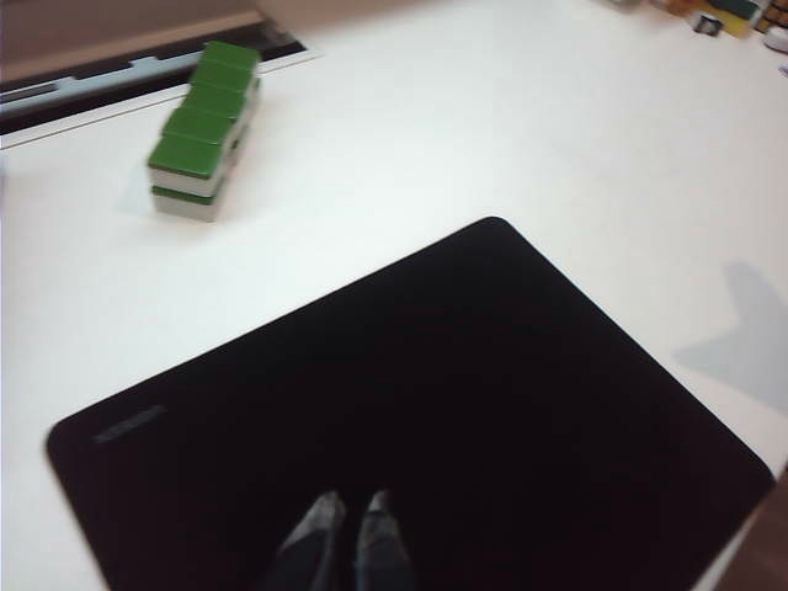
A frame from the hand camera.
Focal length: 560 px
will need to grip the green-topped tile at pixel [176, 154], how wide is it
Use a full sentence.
The green-topped tile at pixel [176, 154] has a width of 4.5 centimeters.
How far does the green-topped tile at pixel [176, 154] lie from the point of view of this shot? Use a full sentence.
The camera is separated from the green-topped tile at pixel [176, 154] by 39.4 centimeters.
